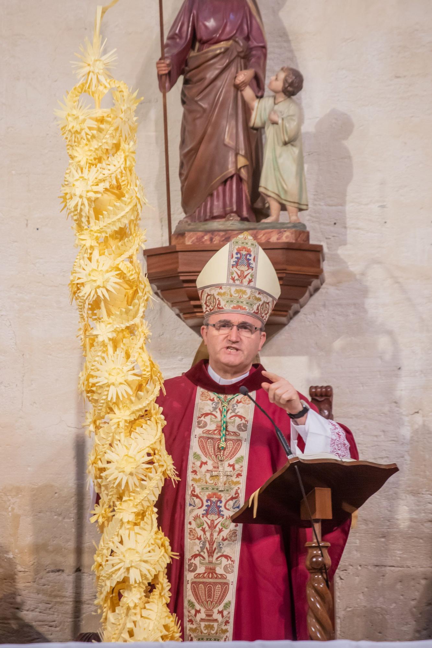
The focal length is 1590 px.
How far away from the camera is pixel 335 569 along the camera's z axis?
5.98 m

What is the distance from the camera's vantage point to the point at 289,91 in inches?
333

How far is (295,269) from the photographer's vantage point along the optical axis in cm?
829

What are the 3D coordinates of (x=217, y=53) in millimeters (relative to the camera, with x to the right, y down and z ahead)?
(9, -1486, 8758)

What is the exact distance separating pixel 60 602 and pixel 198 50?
322 centimetres

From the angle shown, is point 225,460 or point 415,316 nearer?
point 225,460

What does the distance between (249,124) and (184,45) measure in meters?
0.60

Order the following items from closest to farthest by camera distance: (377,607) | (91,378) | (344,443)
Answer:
(91,378) < (344,443) < (377,607)

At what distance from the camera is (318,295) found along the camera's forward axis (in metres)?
9.55

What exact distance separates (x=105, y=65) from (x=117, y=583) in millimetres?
1488

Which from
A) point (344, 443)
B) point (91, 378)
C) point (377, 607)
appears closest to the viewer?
point (91, 378)

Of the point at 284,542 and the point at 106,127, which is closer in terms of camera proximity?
the point at 106,127

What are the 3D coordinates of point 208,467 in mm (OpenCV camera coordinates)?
(-32, 613, 6820)

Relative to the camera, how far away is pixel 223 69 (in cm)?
877

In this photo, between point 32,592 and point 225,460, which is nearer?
point 225,460

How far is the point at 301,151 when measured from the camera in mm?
8617

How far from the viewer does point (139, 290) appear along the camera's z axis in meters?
4.62

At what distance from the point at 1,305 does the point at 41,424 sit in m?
0.78

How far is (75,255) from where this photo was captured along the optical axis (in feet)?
32.0

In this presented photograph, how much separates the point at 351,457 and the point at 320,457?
141cm

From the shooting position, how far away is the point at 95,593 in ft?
29.3

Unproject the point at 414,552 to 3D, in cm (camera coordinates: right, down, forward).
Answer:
(110, 127, 886)

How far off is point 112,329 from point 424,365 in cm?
494
